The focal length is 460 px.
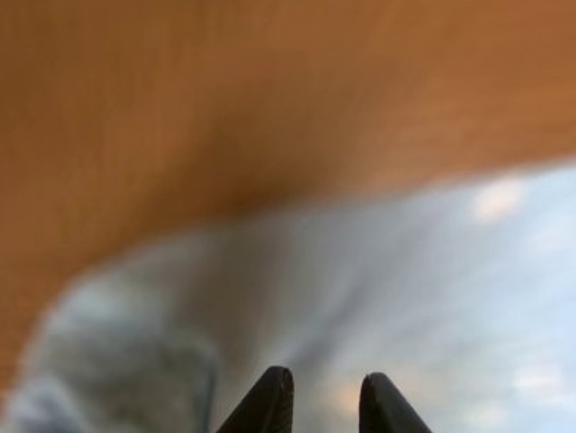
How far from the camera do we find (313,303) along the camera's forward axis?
0.495 ft

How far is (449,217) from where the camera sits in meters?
0.153

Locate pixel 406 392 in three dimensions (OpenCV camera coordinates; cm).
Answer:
(3.9, 5.9, 14.7)

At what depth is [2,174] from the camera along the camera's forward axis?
0.531 feet

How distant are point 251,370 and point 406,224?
2.78 inches

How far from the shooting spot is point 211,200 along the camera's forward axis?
0.520 ft

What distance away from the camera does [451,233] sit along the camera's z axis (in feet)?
0.497

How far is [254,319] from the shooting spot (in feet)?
0.500

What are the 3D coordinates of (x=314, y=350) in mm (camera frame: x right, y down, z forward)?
(9, 44, 149)

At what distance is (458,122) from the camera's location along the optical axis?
160 millimetres

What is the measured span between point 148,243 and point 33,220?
3.9cm

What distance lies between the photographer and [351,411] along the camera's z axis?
5.78 inches

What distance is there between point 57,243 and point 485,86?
15.8cm

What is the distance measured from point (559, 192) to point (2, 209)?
0.624 ft

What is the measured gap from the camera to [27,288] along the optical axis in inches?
6.15

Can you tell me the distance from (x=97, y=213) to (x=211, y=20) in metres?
0.078

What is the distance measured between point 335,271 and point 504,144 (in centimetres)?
7.6

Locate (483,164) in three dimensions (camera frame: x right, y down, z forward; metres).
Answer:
(0.070, -0.019, 0.157)
